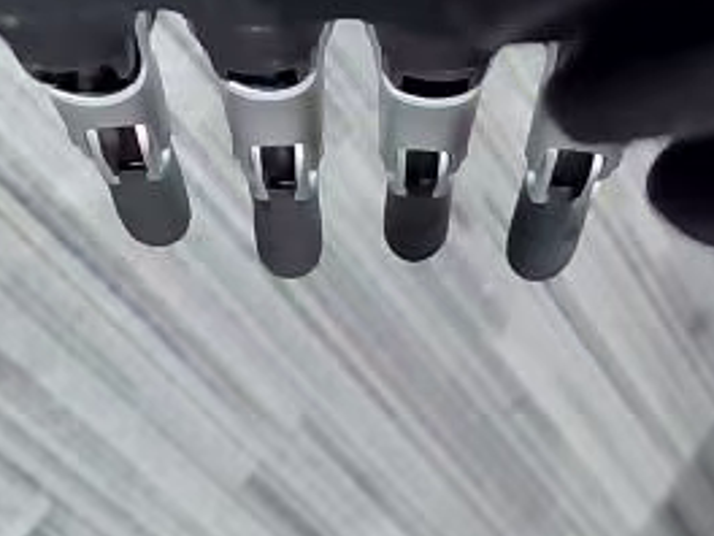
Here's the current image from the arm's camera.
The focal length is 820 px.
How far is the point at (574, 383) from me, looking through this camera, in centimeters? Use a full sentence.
The range from the camera to the point at (574, 383) is 91 cm.

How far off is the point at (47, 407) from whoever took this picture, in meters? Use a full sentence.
The point at (47, 407) has a depth from the camera of 0.67 m.

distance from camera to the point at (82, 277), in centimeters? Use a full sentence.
The distance between the lens and the point at (82, 277) is 68 cm.

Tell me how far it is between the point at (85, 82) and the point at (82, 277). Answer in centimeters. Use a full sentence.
Between the point at (85, 82) and the point at (82, 277), the distance is 58 cm.

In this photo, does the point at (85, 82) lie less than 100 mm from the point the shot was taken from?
no

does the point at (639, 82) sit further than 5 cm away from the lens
yes

